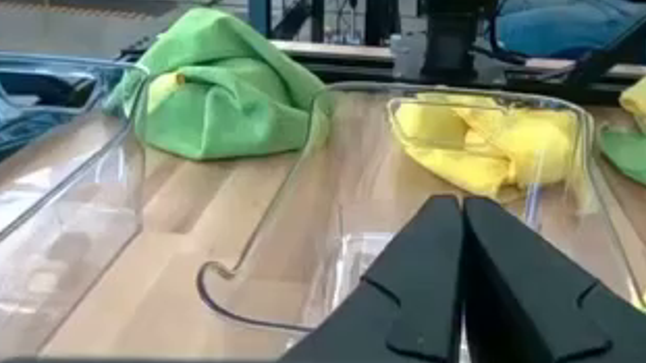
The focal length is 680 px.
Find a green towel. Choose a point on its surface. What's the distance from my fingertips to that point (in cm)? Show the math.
Where the fingertips would meet: at (468, 232), depth: about 11.0 cm
Green towel: at (227, 110), depth: about 56.5 cm
Forward = object depth - fingertip depth = 56.5 - 11.0 = 45.5 cm
Right of the fingertips: about -16.0 cm
Down from the fingertips: about -2.2 cm
Distance = sqrt(forward^2 + right^2 + down^2) = sqrt(45.5^2 + (-16.0)^2 + (-2.2)^2) = 48.3 cm
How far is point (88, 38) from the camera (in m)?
3.37
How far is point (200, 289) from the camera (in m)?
0.40
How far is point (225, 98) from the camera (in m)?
0.57
